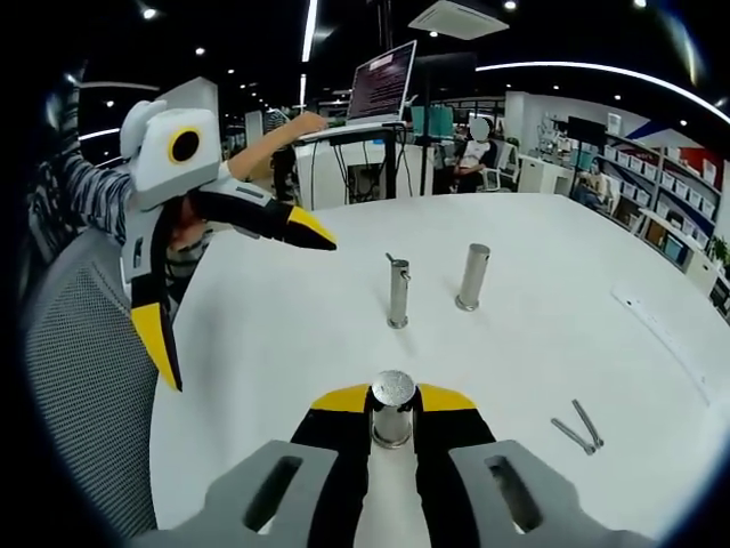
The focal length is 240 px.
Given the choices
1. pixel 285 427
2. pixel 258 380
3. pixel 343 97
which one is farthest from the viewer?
pixel 343 97

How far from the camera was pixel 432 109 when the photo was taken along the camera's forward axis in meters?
1.409

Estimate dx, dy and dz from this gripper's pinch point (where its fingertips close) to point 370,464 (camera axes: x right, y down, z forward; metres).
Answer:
(-0.010, 0.050, -0.009)

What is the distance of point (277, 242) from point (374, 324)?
0.235m

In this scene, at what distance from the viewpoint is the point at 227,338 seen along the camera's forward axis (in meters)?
0.196

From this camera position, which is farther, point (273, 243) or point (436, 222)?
point (436, 222)

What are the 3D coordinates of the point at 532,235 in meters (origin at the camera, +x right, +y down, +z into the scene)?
(0.287, -0.083, 0.386)

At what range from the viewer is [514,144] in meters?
3.201

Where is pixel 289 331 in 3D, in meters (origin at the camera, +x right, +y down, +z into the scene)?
(-0.083, 0.048, 0.208)

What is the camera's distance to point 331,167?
5.900ft

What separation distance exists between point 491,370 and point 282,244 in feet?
1.075

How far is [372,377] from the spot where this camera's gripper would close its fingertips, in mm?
48

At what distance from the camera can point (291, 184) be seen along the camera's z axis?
319.5 cm

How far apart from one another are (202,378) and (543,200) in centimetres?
91.0

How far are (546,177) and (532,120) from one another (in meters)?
2.786

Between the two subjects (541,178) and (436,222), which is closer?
(436,222)

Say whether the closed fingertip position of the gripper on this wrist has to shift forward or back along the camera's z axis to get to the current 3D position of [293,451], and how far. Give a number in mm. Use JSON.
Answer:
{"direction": "back", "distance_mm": 72}

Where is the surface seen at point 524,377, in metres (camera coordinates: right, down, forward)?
(0.118, 0.079, 0.160)

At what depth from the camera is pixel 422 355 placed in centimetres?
18.7

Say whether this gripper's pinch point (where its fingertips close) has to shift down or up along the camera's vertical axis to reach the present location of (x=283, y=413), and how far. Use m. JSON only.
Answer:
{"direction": "down", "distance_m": 0.033}

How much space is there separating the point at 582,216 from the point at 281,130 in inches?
34.18

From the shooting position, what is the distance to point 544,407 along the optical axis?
0.441 ft

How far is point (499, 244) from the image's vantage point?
0.349m

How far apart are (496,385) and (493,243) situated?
0.255 m

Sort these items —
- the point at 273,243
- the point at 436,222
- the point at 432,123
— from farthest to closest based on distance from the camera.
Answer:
1. the point at 432,123
2. the point at 436,222
3. the point at 273,243

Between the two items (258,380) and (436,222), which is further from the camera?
(436,222)

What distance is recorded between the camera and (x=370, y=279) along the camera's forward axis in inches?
10.81
